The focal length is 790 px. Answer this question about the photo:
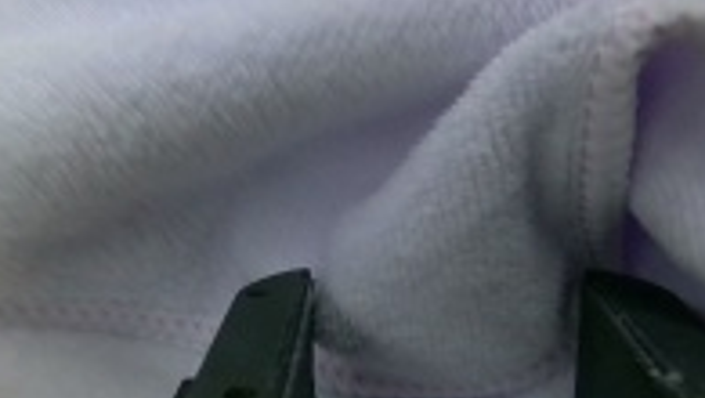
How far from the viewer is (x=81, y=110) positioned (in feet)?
0.321

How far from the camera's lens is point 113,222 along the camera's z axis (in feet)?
0.345

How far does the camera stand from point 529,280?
0.306 ft

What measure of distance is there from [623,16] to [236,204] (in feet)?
0.183

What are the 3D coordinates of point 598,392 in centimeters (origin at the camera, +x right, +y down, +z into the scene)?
(2.8, 2.2, 8.7)

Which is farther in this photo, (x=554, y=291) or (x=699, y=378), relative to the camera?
(x=554, y=291)

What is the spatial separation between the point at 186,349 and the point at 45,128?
0.119ft

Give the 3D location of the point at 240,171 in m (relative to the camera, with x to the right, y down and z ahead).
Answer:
(-0.014, -0.003, 0.102)

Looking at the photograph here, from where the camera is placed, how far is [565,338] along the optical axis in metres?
0.100

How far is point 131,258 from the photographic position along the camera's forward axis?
0.111 meters

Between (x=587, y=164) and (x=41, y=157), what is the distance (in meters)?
0.064

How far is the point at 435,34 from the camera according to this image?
0.290 feet

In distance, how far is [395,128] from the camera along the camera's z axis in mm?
96

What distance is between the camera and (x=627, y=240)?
0.301 ft

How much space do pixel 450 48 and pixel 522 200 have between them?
0.061 feet

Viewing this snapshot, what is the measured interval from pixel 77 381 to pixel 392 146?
54mm

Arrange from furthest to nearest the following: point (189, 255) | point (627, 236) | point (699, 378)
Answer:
point (189, 255) > point (627, 236) > point (699, 378)

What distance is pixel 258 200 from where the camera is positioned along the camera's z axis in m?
0.108

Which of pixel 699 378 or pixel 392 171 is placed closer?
pixel 699 378

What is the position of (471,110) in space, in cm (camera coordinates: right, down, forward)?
(1.3, -0.9, 8.6)

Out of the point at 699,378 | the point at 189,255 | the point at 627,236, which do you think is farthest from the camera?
the point at 189,255
